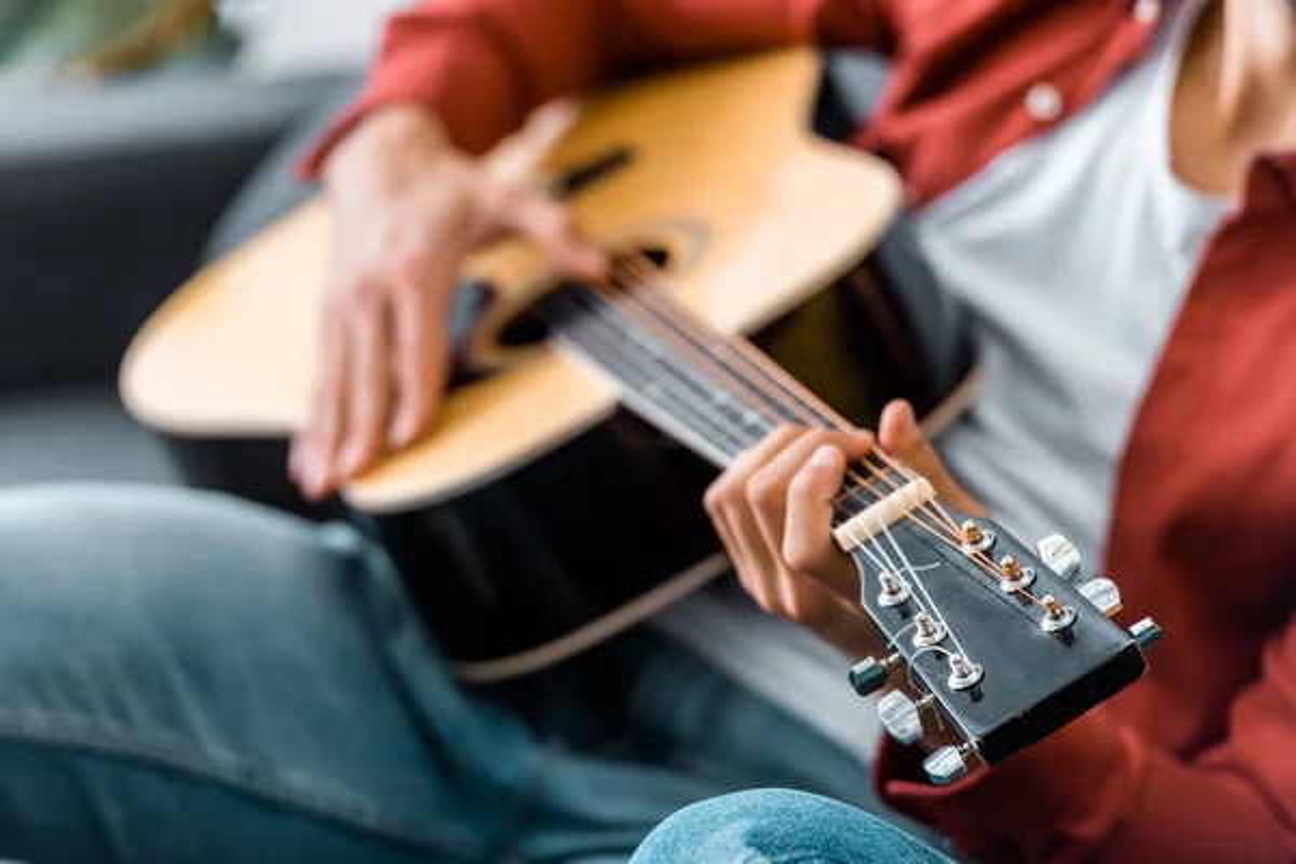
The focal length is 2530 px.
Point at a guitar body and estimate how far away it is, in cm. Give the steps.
Pixel: (536, 400)
Endpoints: (180, 439), (899, 199)
Size in pixels = √((899 − 180)² + (439 − 199)²) = 758 px
Real size ≈ 39.1 cm
Depth = focal length × real size ÷ size in pixels = 2530 × 39.1 ÷ 758 = 130.5 cm
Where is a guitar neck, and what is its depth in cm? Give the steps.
Pixel: (692, 374)
Endpoints: (549, 297), (895, 487)
Size in pixels = √((895 − 549)² + (487 − 297)²) = 395 px
Real size ≈ 18.9 cm
Depth = focal length × real size ÷ size in pixels = 2530 × 18.9 ÷ 395 = 121.1 cm
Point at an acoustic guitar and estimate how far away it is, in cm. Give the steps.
Pixel: (683, 379)
Endpoints: (268, 232), (1150, 629)
Size in pixels = √((1150 − 268)² + (629 − 232)²) = 967 px
Real size ≈ 49.4 cm
Depth = focal length × real size ÷ size in pixels = 2530 × 49.4 ÷ 967 = 129.2 cm
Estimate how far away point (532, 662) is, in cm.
129.1
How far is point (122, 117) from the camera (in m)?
1.688
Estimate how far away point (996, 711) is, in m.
0.908
